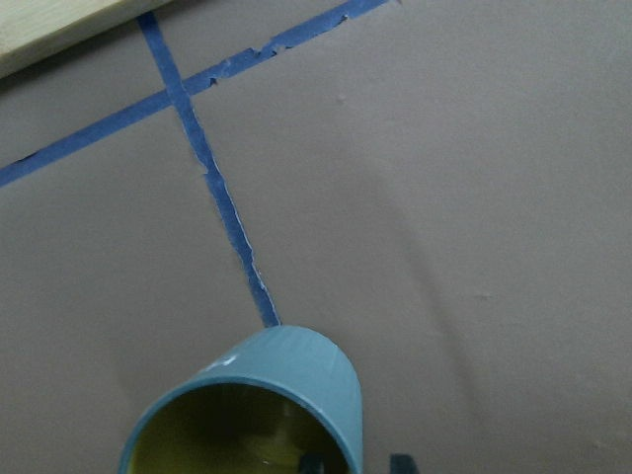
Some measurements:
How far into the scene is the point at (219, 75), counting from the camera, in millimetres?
roughly 248 millimetres
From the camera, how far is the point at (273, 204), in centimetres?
roughly 24.5 centimetres
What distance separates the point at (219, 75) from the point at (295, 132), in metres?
roughly 0.053 metres
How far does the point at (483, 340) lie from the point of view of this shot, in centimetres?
roughly 23.4 centimetres
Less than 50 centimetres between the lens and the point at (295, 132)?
yep
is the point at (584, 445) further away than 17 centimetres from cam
yep
